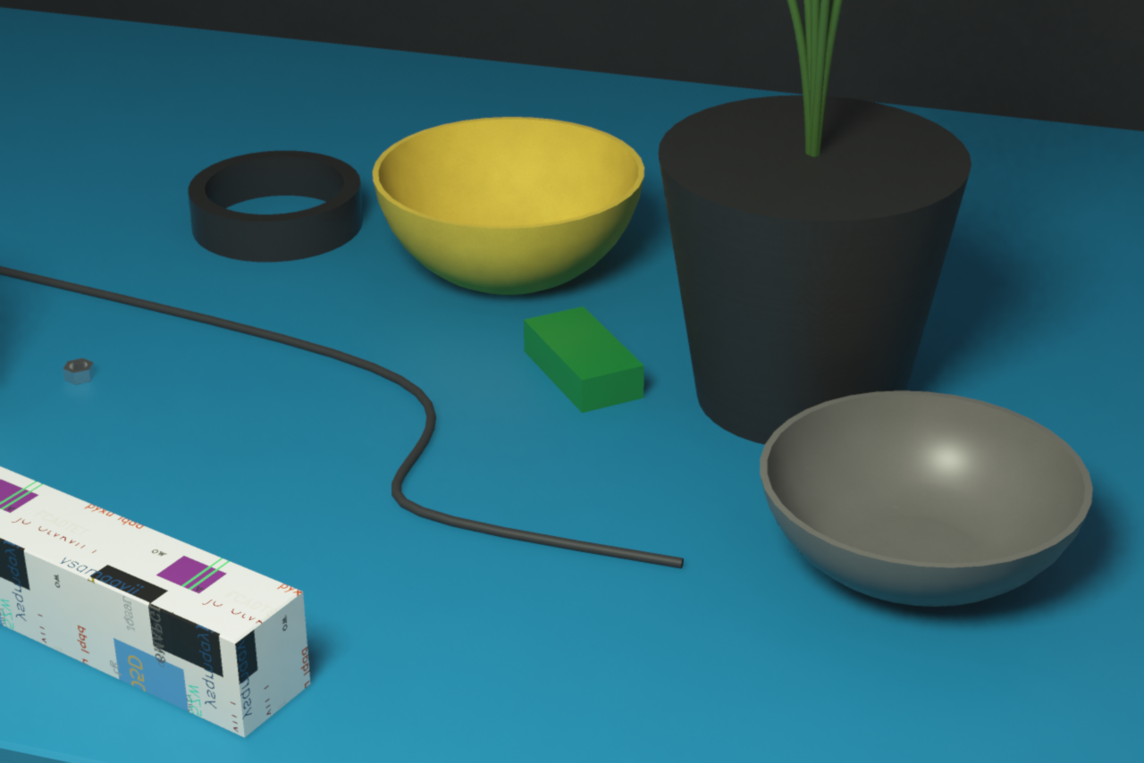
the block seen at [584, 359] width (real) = 38 millimeters
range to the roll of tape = 1108 millimeters
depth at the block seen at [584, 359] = 987 millimeters
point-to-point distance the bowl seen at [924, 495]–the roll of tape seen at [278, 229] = 392 millimeters
